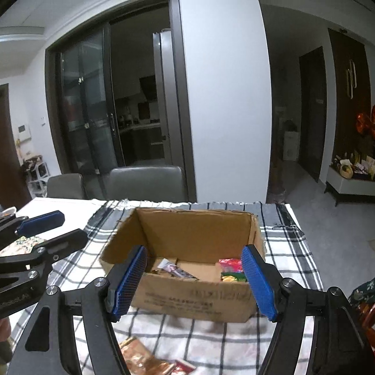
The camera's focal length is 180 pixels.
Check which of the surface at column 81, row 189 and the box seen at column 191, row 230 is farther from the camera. surface at column 81, row 189
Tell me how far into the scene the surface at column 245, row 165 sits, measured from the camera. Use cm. 132.0
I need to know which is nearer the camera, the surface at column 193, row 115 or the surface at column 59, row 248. surface at column 59, row 248
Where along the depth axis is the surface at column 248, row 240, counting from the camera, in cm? 32.2
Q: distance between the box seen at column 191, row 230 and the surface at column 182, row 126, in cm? 109.7
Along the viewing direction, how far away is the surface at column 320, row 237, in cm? 125.2
